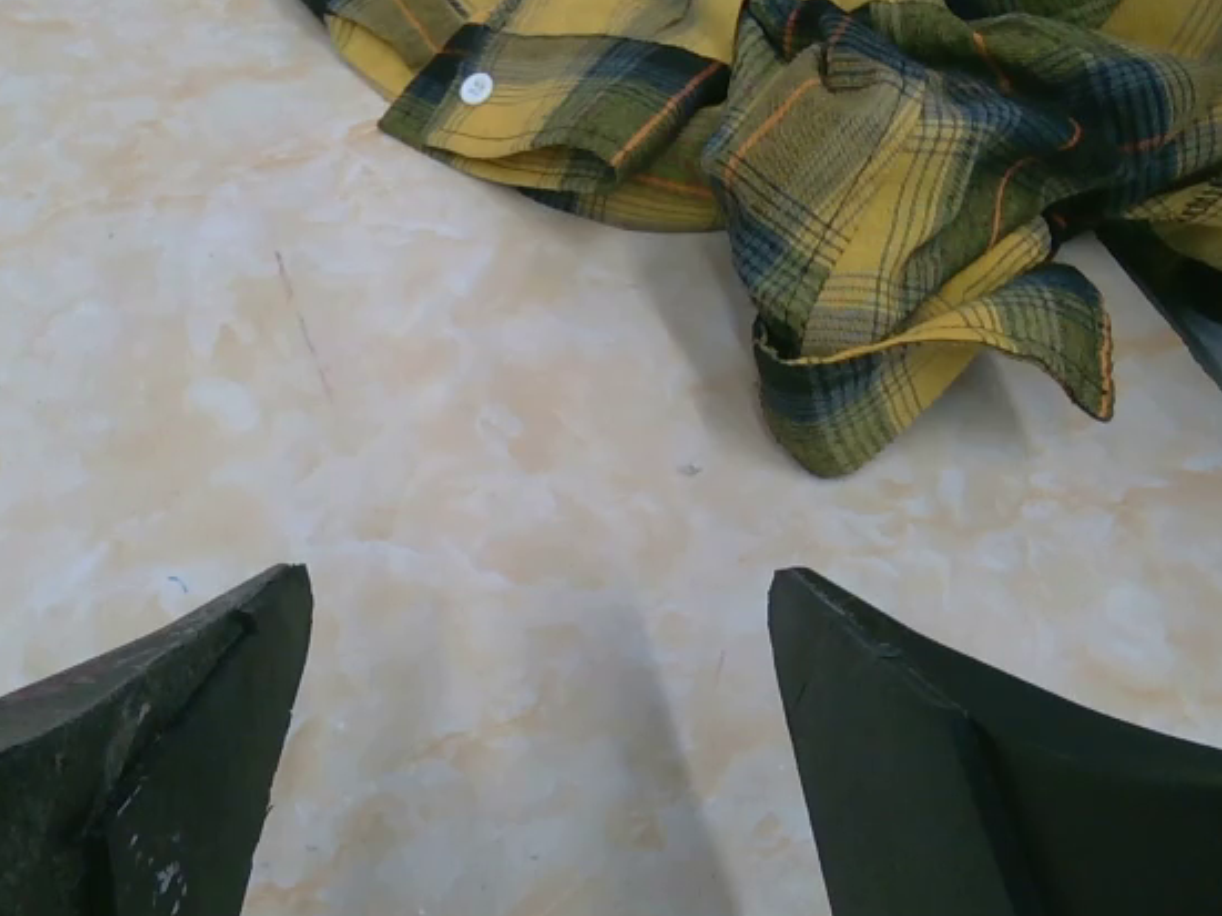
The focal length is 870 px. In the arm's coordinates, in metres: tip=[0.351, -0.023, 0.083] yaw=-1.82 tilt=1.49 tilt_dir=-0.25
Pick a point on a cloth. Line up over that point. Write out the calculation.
Cloth: at (899, 116)
Where the gripper would land: (540, 730)
Offset right in the image ~ 0.086 m
Offset up in the image ~ 0.122 m
Image right, in the arm's axes = (cos(yaw), sin(yaw)) = (cos(-1.82), sin(-1.82)) = (-0.247, -0.969)
Image up, in the arm's axes = (-sin(yaw), cos(yaw)) = (0.969, -0.247)
Move = offset right * image right + offset up * image up = 0.086 * (-0.247, -0.969) + 0.122 * (0.969, -0.247) = (0.097, -0.113) m
Target = tip + move = (0.351, -0.023) + (0.097, -0.113) = (0.448, -0.136) m
Length of the move = sqrt(0.097**2 + (-0.113)**2) = 0.149 m
Lined up before moving (within 0.02 m)? 0.149 >= 0.02, so no
